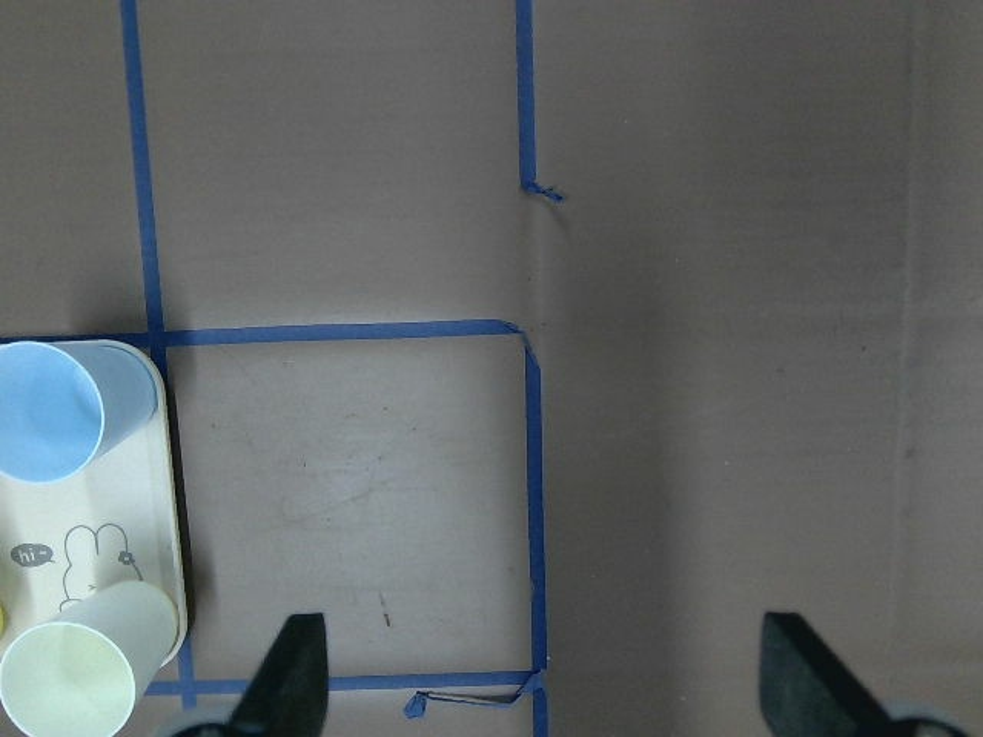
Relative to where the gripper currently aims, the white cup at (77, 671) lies 0.277 m to the left and 0.163 m down.
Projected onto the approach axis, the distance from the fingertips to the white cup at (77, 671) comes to 0.267 m.
